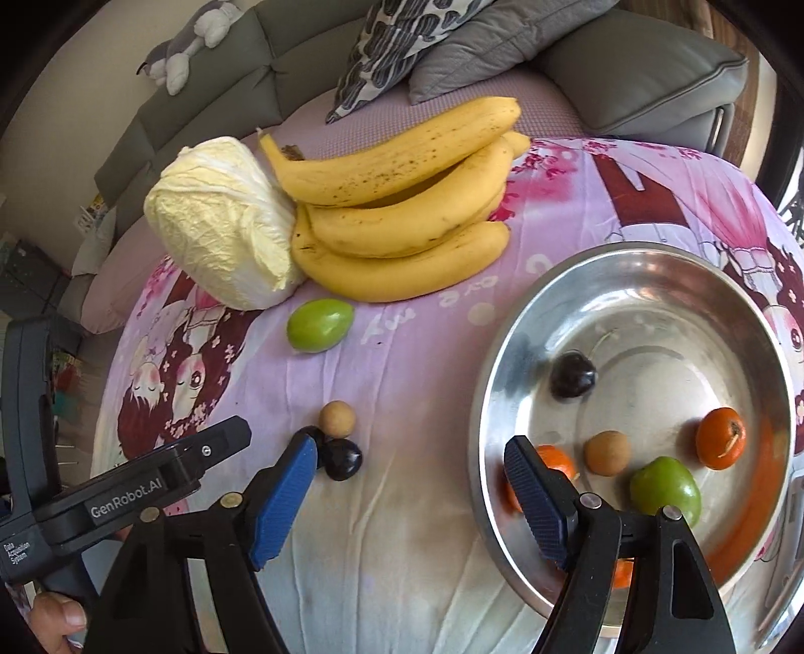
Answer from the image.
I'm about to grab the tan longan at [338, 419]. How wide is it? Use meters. Approx. 0.025 meters
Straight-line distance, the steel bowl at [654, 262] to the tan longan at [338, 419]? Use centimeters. Approx. 23.6 centimeters
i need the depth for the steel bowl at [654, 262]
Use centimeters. Approx. 14.8 centimeters
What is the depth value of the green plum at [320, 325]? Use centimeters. Approx. 21.8 centimeters
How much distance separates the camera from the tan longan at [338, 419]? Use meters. Approx. 0.195 meters
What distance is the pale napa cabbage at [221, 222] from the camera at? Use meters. Approx. 0.164 meters
